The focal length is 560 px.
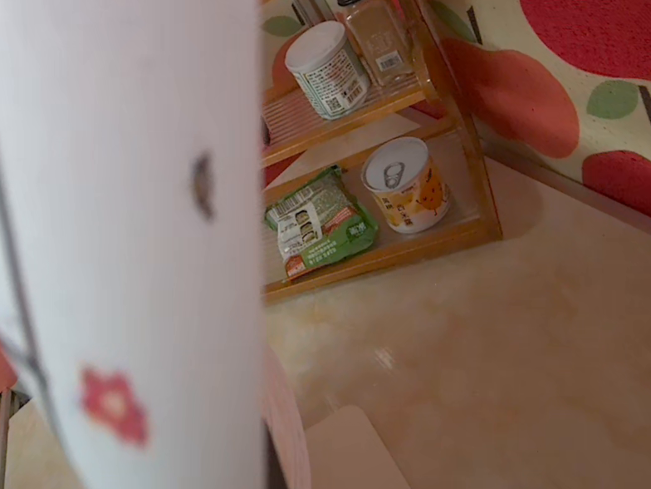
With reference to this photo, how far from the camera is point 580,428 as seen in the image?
463mm

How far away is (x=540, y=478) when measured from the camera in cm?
45.6

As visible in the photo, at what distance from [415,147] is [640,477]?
31.1 cm

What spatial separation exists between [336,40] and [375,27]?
0.039 metres

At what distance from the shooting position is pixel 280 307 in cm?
68.6

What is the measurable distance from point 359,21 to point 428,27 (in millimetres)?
151

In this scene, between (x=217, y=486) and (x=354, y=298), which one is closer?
(x=217, y=486)

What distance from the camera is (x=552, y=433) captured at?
470 millimetres

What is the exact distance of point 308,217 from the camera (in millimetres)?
708

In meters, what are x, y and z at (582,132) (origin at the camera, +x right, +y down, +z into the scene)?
(0.232, -0.101, 0.553)

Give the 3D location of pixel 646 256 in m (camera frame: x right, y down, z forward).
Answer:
(0.255, 0.002, 0.515)

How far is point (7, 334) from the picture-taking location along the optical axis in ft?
0.155

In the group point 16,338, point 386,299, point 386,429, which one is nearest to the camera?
point 16,338

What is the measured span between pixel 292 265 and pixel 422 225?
0.154m

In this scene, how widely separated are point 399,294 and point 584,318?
16.5 cm

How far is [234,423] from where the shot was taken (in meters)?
0.051

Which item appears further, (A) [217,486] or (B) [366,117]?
(B) [366,117]

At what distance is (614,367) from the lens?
47.7 cm

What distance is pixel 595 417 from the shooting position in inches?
18.22

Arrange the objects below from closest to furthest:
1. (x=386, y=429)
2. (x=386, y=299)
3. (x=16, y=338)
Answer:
(x=16, y=338) → (x=386, y=429) → (x=386, y=299)

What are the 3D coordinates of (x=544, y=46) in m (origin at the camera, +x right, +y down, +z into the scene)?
(0.188, -0.165, 0.507)

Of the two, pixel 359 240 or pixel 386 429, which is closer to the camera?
pixel 386 429

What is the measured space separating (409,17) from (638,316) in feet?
1.035
